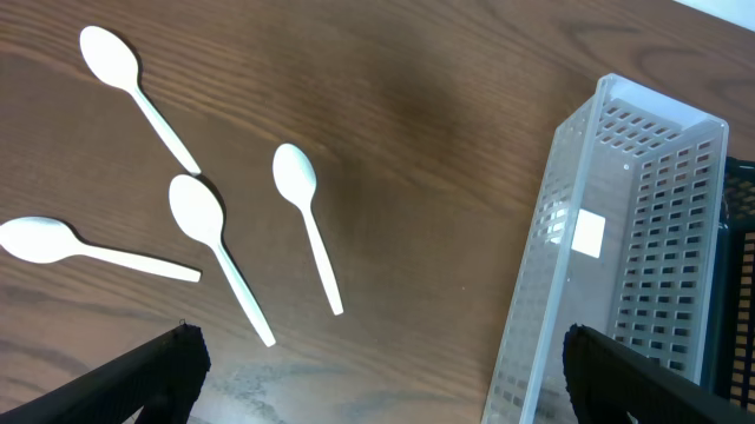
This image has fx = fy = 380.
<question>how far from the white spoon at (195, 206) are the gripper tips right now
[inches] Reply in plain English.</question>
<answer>The white spoon at (195, 206) is located 11.7 inches from the end effector's fingertips.</answer>
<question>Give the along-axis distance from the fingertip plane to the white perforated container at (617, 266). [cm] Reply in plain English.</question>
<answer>In the gripper's forward direction, the gap from the tips to the white perforated container at (617, 266) measures 26.0 centimetres.</answer>
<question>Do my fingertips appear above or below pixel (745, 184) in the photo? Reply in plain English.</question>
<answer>In the photo, the fingertips are below pixel (745, 184).</answer>
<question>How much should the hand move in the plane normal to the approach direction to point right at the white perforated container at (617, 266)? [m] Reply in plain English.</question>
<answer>To line the gripper up with the white perforated container at (617, 266) in its own frame, it should move 0.247 metres right and 0.152 metres down.</answer>
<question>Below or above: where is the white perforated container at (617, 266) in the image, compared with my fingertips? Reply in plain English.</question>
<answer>In the image, the white perforated container at (617, 266) is above the fingertips.</answer>
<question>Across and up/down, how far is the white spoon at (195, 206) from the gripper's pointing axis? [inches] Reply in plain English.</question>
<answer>The sideways and vertical offset from the gripper's axis to the white spoon at (195, 206) is 6.5 inches left and 2.9 inches down.</answer>
